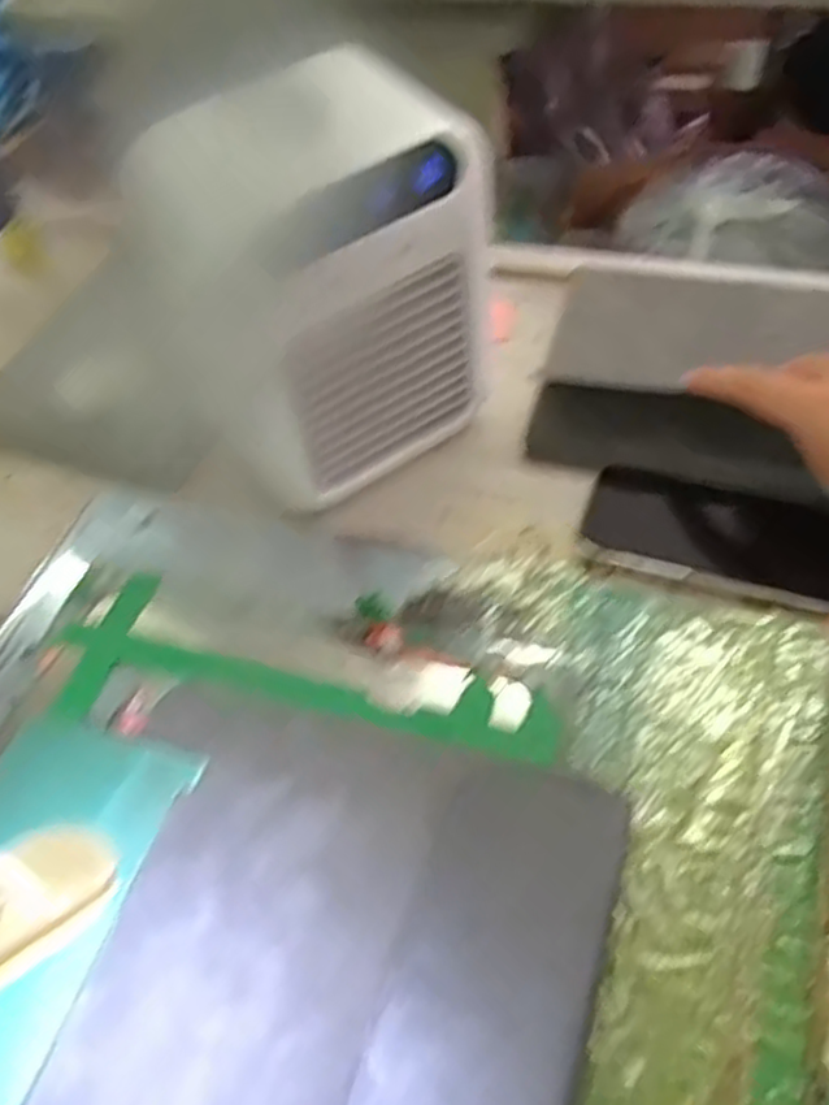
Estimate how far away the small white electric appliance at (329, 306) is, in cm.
49.6
